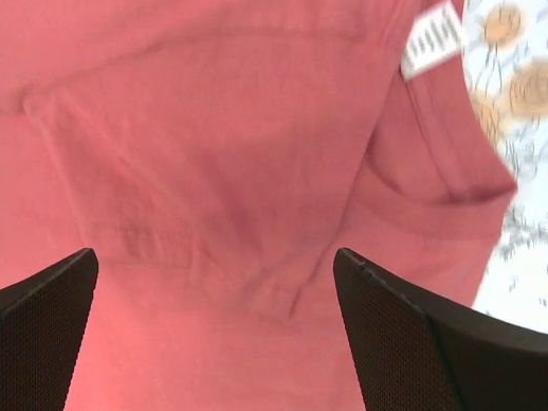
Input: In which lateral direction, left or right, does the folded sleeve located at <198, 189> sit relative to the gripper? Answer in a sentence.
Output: I'm going with left.
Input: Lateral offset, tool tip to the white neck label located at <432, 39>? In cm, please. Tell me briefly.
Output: From here, 11.7 cm right.
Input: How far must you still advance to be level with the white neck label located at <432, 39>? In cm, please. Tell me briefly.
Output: 13.1 cm along the approach axis.
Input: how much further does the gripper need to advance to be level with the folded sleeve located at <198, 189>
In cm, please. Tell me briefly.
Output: Still 9.6 cm.
